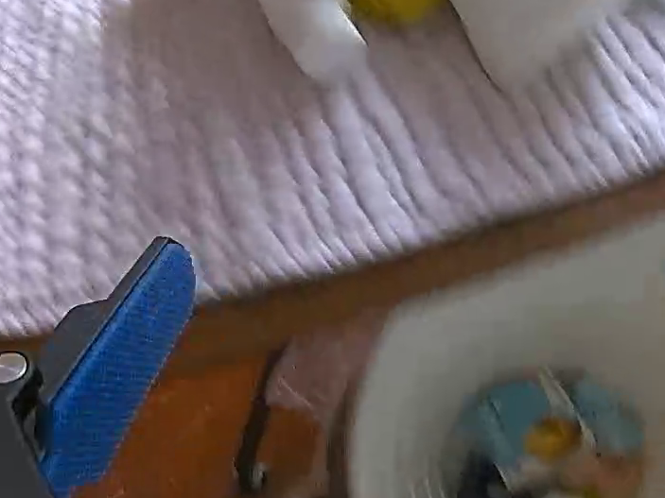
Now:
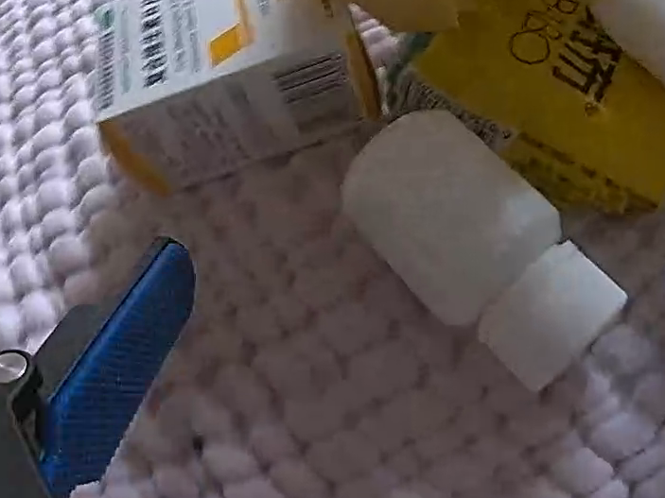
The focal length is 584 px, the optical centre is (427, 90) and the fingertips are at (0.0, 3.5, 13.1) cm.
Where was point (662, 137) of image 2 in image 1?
out of view
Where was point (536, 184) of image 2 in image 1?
[351, 1]
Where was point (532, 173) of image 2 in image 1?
out of view
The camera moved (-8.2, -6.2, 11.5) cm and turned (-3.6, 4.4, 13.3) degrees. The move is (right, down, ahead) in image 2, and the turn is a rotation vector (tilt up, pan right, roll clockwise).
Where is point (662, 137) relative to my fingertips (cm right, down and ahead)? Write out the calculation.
Same point in image 1: out of view, so can't triangulate
Depth by eye ~ 12.1 cm
Right of the camera ~ 5.2 cm
Down from the camera ~ 1.0 cm
Offset = (right, down, depth) - fingertips = (5.2, 1.0, 12.1) - (0.0, 3.5, 13.1) = (5.2, -2.5, -1.0) cm
Between the fingers? no
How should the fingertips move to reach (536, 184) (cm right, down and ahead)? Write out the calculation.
Same point in image 1: (351, 1)
Lens distortion: small
Without the rotation = (351, 1) rotated by (3.6, -4.4, -13.3) degrees = (281, -12)
Disparity in x = 281 - 536 = -255 px
Pixels from centre = 281 - 427 = -146 px
Depth = (focal length * move right - pixels from centre * move ahead) / disparity = (584 * (-8.2) - (-146) * 11.5) / (-255) = (-4788.8 - (-1679)) / (-255) = -3109.8 / (-255) = 12.2 cm
Right of the camera = (x - centre x) * depth / focal length = (536 - 427) * 12.2 / 584 = 2.3 cm
Down from the camera = (y - centre y) * depth / focal length = (184 - 90) * 12.2 / 584 = 2.0 cm
Offset = (right, down, depth) - fingertips = (2.3, 2.0, 12.2) - (0.0, 3.5, 13.1) = (2.3, -1.5, -0.9) cm
Between the fingers? maybe
